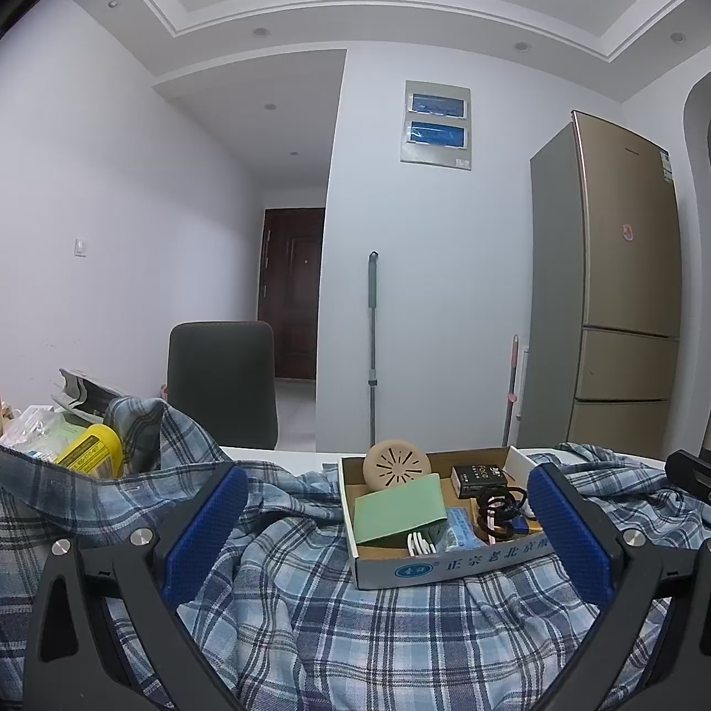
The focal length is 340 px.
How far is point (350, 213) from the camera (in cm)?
137.3
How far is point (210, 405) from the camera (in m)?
0.98
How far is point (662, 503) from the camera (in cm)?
31.0
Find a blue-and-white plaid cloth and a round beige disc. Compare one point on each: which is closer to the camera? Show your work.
Blue-and-white plaid cloth: pixel (279, 617), depth ≈ 17.6 cm
Round beige disc: pixel (392, 461), depth ≈ 39.4 cm
Comparison: 17.6 < 39.4
Closer: blue-and-white plaid cloth
